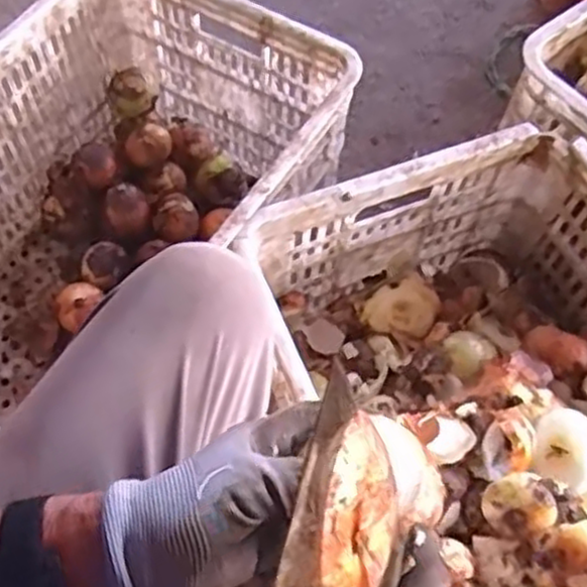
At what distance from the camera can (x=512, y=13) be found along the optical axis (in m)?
1.254

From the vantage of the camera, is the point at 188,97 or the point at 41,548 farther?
the point at 188,97

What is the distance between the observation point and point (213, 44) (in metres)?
0.870

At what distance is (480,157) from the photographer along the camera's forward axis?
726 mm

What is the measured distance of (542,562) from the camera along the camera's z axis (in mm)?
569

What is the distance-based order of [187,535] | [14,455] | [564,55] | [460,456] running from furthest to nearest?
[564,55] > [460,456] > [14,455] > [187,535]

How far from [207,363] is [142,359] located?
0.039 meters

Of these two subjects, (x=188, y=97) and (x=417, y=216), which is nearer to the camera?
(x=417, y=216)

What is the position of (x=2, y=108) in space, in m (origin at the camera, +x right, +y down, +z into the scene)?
(-0.331, -0.210, 0.804)

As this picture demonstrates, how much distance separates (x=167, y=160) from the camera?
0.962 m

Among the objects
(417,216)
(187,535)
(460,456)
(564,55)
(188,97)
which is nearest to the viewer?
(187,535)

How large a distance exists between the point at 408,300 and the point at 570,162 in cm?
20.6

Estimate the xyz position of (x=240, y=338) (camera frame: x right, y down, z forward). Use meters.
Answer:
(-0.034, 0.028, 0.459)

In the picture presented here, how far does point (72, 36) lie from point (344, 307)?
1.489 feet

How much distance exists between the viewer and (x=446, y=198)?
2.540ft

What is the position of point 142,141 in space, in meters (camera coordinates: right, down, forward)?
(-0.195, -0.196, 0.930)

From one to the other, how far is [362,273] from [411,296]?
3.11 inches

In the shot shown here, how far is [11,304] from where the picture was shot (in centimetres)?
92.1

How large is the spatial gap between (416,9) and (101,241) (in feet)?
2.244

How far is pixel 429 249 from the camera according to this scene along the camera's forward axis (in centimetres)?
87.2

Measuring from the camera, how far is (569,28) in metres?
0.819

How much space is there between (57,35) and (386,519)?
2.435 feet

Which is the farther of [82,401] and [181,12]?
[181,12]
